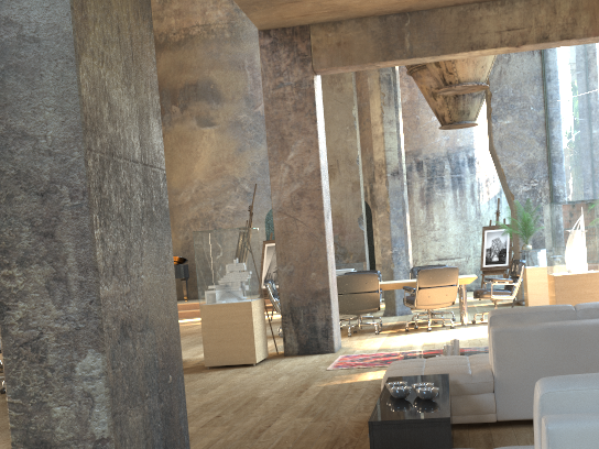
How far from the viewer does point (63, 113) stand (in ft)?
12.8

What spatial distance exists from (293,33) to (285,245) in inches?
97.4

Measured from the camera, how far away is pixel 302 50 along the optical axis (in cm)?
1157

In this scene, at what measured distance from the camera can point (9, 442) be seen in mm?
6719

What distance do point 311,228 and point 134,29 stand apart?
6.94 meters

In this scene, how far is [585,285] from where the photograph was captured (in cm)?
1101

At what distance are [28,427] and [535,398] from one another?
2117 millimetres

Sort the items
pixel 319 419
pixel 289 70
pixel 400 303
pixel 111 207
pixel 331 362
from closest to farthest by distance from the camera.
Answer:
pixel 111 207 → pixel 319 419 → pixel 331 362 → pixel 289 70 → pixel 400 303

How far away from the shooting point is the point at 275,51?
11.6m

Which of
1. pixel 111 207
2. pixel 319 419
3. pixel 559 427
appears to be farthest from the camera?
pixel 319 419

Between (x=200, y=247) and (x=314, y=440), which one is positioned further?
(x=200, y=247)

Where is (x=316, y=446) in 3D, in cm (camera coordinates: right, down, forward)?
(10, 134, 574)

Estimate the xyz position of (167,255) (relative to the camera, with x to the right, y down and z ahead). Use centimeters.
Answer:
(-66, 16, 486)

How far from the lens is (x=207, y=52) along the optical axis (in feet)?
84.0

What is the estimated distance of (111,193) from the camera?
13.5 feet

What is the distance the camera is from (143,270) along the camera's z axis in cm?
445

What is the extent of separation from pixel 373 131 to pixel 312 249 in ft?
21.6

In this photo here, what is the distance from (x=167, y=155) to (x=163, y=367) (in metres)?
21.6

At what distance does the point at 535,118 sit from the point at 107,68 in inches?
559

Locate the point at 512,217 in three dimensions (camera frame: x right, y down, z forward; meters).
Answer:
(4.00, -0.12, 18.40)

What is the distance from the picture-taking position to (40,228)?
389 centimetres

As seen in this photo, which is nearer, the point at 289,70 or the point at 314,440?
the point at 314,440

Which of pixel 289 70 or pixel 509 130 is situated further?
pixel 509 130
